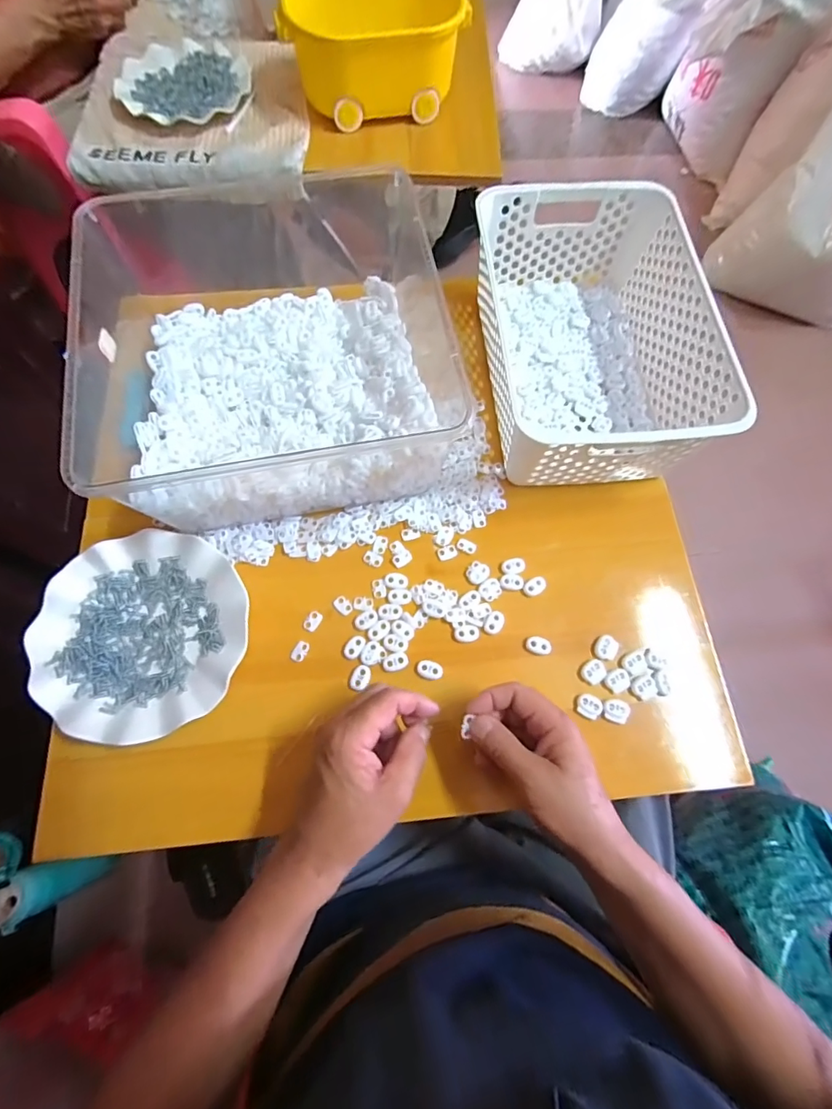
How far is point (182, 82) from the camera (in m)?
0.684
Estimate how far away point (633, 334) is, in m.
0.438
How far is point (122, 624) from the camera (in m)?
0.418
